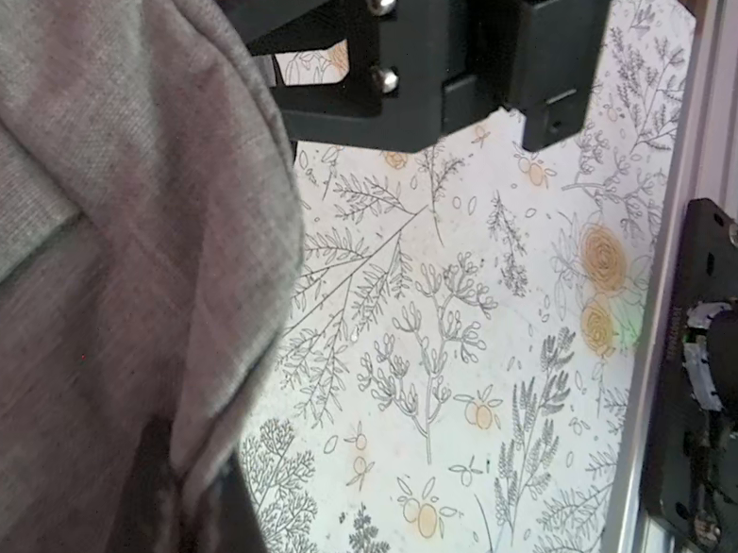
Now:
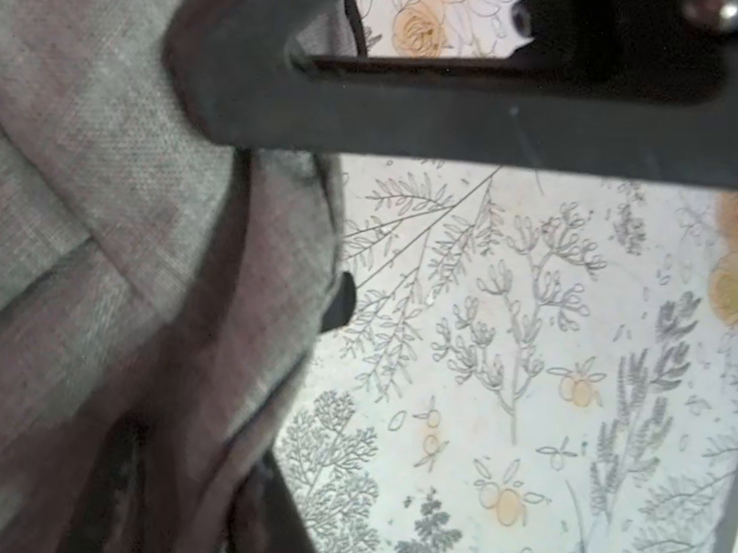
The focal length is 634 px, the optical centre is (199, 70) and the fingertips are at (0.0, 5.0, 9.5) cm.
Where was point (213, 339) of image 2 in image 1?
[187, 321]
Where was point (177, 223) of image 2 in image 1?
[144, 198]
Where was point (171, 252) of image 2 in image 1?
[139, 225]
